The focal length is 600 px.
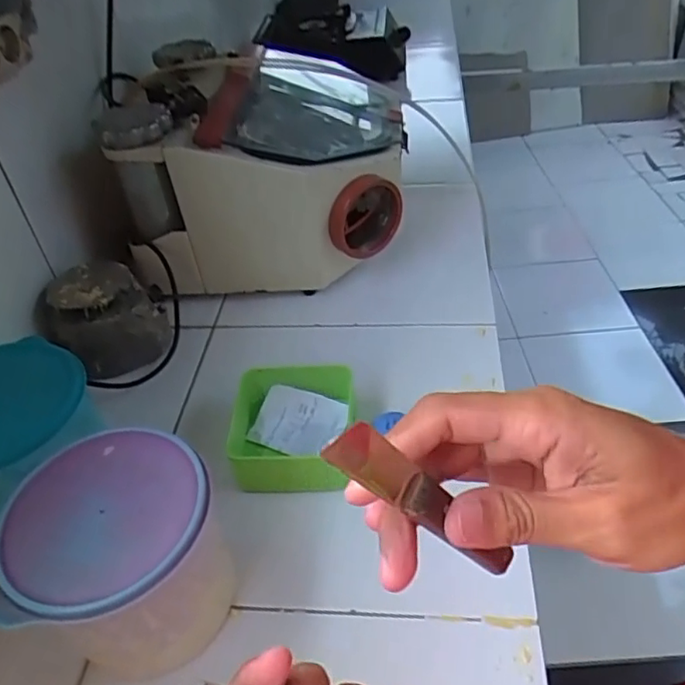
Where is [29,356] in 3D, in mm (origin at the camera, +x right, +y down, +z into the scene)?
(-323, 14, 623)

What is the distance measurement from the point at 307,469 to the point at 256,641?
0.164 meters

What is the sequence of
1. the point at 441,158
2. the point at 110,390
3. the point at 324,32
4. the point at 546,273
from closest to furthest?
the point at 110,390 → the point at 441,158 → the point at 324,32 → the point at 546,273

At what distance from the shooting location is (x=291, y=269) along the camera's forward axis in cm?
87.9

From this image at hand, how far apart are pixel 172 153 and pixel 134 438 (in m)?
0.405

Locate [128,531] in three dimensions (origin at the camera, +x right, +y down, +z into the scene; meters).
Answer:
(-0.165, 0.146, 0.466)

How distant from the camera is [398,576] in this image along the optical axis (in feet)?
0.699

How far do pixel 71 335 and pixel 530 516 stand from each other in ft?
2.341

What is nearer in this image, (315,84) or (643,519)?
(643,519)

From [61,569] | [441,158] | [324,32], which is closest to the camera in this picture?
[61,569]

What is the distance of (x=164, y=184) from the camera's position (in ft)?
2.668

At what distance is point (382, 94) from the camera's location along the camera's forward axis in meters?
0.944

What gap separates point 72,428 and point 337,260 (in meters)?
0.416

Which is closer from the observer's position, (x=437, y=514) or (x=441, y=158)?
(x=437, y=514)

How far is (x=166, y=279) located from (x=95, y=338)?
0.146m

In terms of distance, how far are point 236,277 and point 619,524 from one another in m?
0.747

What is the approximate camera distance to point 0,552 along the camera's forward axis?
0.454m

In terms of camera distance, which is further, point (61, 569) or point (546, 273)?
point (546, 273)

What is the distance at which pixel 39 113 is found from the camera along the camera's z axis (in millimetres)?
808

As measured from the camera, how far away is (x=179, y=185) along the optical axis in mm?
809

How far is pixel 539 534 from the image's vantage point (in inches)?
8.34

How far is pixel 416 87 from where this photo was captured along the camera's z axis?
1.924m

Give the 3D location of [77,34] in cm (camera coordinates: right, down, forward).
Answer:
(-39.8, -46.3, 90.8)
